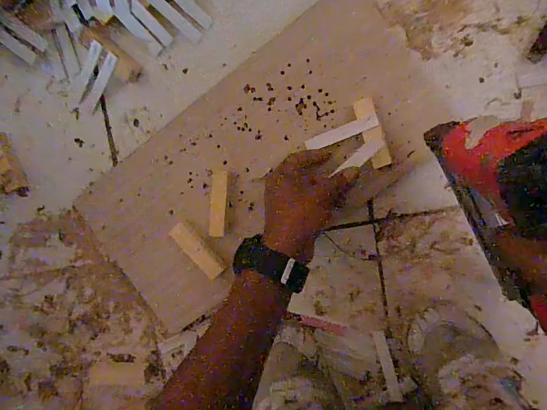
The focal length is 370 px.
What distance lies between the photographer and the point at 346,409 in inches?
16.16

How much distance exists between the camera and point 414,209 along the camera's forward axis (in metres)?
0.427

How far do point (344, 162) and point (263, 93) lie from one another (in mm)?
120

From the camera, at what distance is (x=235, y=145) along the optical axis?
1.393 feet

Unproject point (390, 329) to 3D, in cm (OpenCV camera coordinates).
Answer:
(14.0, 14.8, 43.3)

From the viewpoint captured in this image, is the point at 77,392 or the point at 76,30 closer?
the point at 76,30

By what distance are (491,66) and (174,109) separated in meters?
0.362

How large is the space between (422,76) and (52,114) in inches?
17.57

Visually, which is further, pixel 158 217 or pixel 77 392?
pixel 77 392

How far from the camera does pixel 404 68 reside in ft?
1.324

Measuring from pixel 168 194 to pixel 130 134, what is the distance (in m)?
0.091

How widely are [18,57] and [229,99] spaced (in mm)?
260

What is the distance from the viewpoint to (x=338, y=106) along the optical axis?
1.317ft

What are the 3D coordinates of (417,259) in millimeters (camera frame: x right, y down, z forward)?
(170, 65, 430)

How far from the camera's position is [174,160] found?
1.428 feet

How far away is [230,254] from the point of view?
1.382 ft

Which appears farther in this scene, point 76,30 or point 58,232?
point 58,232

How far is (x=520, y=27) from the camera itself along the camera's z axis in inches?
15.44

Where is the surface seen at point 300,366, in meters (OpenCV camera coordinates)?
(0.030, 0.184, 0.415)

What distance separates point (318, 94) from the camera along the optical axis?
0.404 meters

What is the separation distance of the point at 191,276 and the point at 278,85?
241mm
